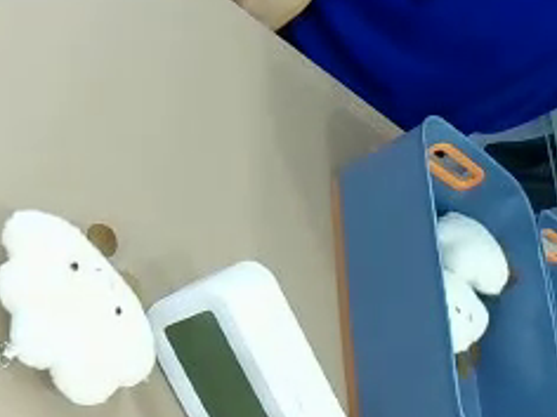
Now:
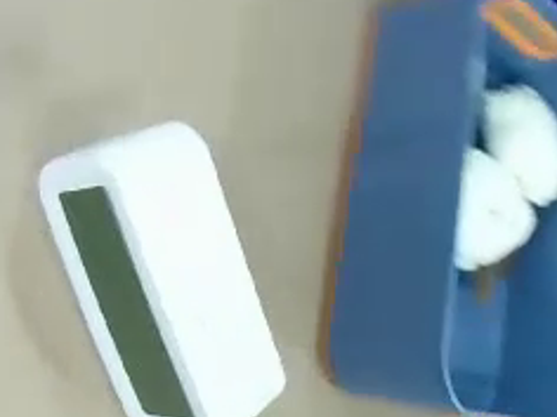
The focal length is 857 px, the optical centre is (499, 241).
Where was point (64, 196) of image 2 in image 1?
[170, 328]
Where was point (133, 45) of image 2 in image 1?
[182, 217]
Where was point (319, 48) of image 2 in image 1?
[304, 204]
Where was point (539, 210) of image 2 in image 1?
[489, 304]
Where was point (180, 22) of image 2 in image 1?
[209, 196]
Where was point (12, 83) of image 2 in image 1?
[110, 252]
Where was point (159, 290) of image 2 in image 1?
[266, 378]
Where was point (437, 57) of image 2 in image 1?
[398, 194]
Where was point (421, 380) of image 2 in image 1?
out of view
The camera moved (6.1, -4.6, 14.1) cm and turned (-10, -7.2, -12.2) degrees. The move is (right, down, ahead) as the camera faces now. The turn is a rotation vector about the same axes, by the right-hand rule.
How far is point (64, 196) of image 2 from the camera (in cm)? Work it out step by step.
In image 1: (170, 328)
Lens distortion: too large to triangulate
Depth ≈ 32.6 cm
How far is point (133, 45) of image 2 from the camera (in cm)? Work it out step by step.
In image 1: (182, 217)
Lens distortion: too large to triangulate
Depth ≈ 38.7 cm
